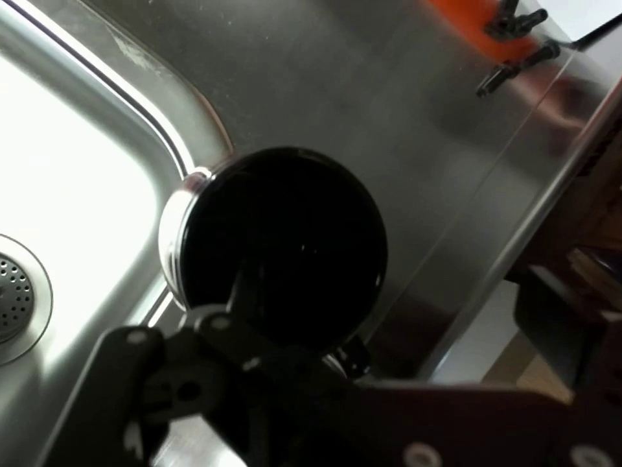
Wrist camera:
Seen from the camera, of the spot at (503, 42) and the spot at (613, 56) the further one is the spot at (503, 42).
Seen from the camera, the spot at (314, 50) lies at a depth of 0.384 m.
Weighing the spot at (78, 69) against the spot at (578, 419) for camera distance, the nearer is the spot at (578, 419).
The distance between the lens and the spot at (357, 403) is 0.083 m.
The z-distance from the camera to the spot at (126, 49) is 0.263 m.
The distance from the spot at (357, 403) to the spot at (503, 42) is 0.309 m.
